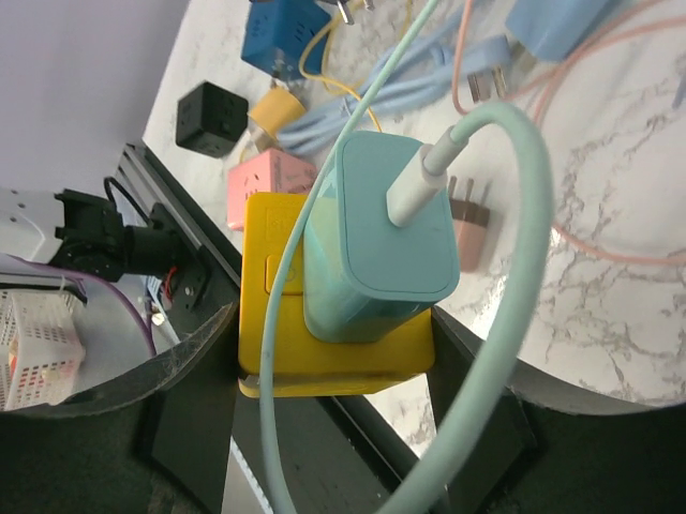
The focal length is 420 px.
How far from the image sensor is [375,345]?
0.122 metres

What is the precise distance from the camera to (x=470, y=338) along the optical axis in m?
0.109

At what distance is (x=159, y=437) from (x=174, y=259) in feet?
1.633

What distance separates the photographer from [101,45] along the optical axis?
0.653m

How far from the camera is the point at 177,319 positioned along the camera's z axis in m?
0.533

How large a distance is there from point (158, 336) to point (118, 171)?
0.364 metres

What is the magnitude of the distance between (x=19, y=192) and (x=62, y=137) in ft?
1.081

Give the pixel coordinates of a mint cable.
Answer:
(533,246)

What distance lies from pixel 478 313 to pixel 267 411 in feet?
0.644

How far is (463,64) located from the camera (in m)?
0.264

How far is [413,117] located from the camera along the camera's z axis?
32.7 centimetres

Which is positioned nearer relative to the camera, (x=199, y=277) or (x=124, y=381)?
(x=124, y=381)

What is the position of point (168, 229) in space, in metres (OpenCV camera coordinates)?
(-0.231, -0.038, 0.560)

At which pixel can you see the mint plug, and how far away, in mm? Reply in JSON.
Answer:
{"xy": [375, 230], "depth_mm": 90}

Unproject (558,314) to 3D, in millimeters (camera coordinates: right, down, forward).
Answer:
(126, 33, 240)

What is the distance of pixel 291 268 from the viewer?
4.94 inches

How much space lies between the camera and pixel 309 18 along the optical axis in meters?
0.386

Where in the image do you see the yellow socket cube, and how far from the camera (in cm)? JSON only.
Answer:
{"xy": [268, 262], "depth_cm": 12.6}

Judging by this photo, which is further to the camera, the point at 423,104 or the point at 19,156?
the point at 19,156
